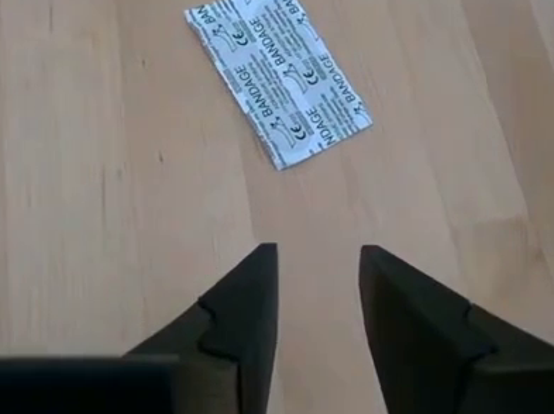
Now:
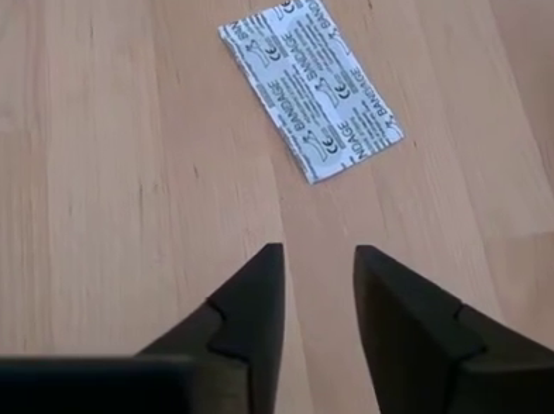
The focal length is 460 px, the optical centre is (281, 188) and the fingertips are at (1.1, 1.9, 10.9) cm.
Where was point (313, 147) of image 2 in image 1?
[281, 133]
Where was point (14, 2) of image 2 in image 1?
out of view
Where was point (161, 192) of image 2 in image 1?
[124, 178]
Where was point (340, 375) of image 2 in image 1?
[312, 364]
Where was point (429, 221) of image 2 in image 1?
[397, 207]
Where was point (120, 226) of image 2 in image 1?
[81, 214]
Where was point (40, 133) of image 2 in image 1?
out of view
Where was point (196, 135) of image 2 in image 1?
[161, 121]
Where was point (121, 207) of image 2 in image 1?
[83, 195]
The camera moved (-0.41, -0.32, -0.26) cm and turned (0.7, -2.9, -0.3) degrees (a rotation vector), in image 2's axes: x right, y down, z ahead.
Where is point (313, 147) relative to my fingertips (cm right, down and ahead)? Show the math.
Same point in image 1: (281, 133)
Lens distortion: small
Corrected for the turn = (281, 133) rotated by (-0.7, 2.9, 0.3) degrees = (305, 139)
Shift in x = 305 - 313 = -8 px, too small to triangulate
Depth ≈ 21.1 cm
Right of the camera = (x - centre x) × depth / focal length = (313 - 281) × 21.1 / 460 = 1.5 cm
Down from the camera = (y - centre y) × depth / focal length = (147 - 188) × 21.1 / 460 = -1.9 cm
Offset = (right, down, depth) - fingertips = (1.5, -1.9, 21.1) - (1.1, 1.9, 10.9) = (0.4, -3.8, 10.2) cm
Would the fingertips close on that exact spot? no
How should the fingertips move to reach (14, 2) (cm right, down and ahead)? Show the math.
Same point in image 1: out of view, so can't triangulate
Depth ≈ 20.7 cm
Right of the camera ≈ -12.2 cm
Down from the camera ≈ -8.5 cm
Offset = (right, down, depth) - fingertips = (-12.2, -8.5, 20.7) - (1.1, 1.9, 10.9) = (-13.3, -10.4, 9.8) cm
Would the fingertips close on that exact spot? no
